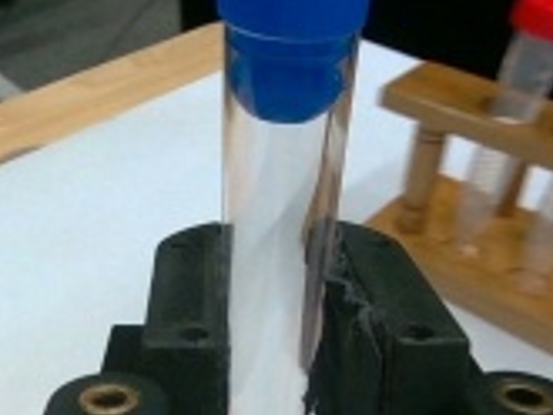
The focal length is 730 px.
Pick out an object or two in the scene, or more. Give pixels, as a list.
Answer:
- clear test tube [269,276]

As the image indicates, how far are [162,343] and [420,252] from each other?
259 millimetres

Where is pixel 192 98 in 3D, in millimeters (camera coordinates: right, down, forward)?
(-54, -68, 463)

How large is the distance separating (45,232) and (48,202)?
26mm

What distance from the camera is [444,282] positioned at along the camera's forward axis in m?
0.319

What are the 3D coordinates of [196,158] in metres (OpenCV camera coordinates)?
(-0.045, -0.027, 0.405)

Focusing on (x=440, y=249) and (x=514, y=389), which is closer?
(x=514, y=389)

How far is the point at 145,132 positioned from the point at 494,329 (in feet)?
0.739

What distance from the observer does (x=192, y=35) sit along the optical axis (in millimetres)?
592

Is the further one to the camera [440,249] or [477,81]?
[440,249]

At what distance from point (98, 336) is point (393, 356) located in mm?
237

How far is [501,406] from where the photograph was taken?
0.235 feet

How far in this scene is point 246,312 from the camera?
0.257 ft

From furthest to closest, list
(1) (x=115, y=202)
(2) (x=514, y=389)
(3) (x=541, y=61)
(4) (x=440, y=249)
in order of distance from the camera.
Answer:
(1) (x=115, y=202) → (4) (x=440, y=249) → (3) (x=541, y=61) → (2) (x=514, y=389)

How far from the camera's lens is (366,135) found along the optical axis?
0.434 meters

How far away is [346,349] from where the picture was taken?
0.280 ft

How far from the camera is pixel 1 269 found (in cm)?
32.2

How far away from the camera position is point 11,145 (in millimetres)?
443
